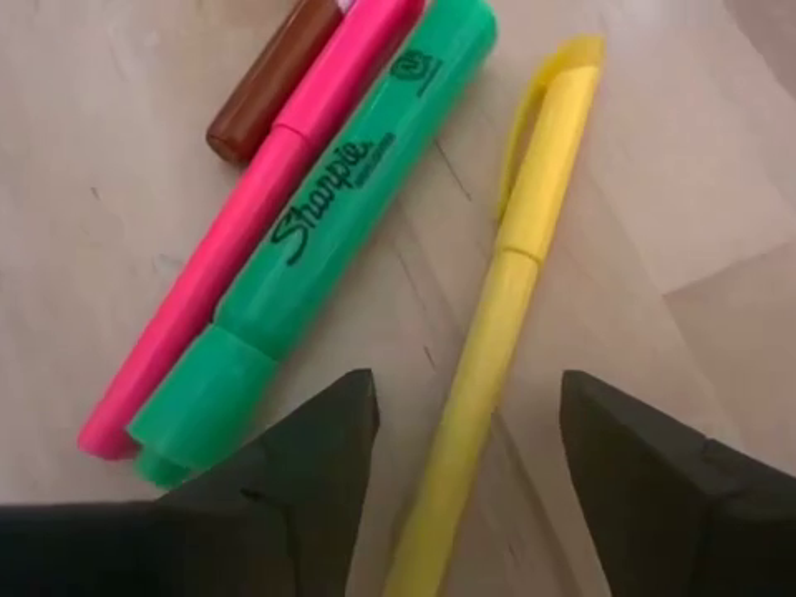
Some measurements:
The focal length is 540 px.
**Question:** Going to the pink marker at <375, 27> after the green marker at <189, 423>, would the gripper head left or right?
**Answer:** right

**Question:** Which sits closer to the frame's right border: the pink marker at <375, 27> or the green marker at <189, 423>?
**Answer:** the pink marker

